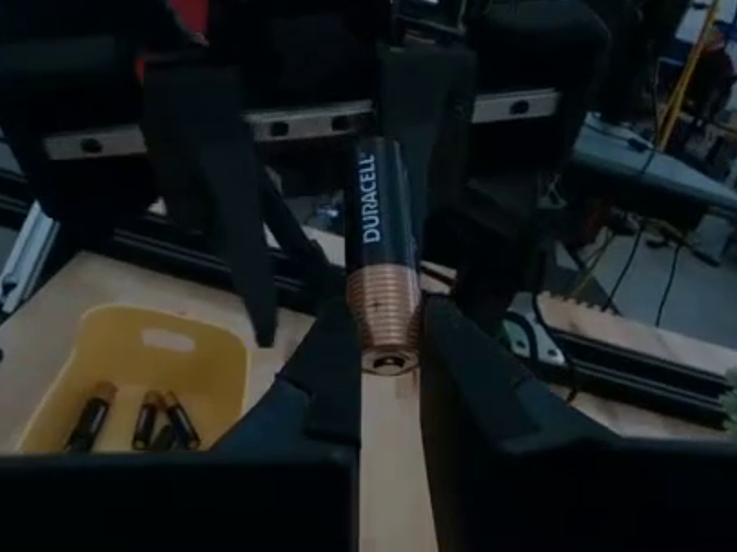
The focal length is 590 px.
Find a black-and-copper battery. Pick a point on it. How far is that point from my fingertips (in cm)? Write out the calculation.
Where the fingertips would meet: at (380, 327), depth ~ 10.9 cm
Black-and-copper battery: at (383, 296), depth ~ 10.5 cm
Ahead = object depth - fingertip depth = 10.5 - 10.9 = -0.4 cm
Right of the fingertips ~ 0.0 cm
Down from the fingertips ~ -0.6 cm
Distance = sqrt(ahead**2 + right**2 + down**2) = sqrt((-0.4)**2 + 0.0**2 + (-0.6)**2) = 0.7 cm
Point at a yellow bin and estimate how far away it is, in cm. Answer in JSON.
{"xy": [149, 351], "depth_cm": 37.1}
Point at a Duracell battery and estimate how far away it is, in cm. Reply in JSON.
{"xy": [149, 407], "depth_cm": 36.2}
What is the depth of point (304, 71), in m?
0.189
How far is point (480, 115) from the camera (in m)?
0.195
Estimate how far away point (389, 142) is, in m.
0.131
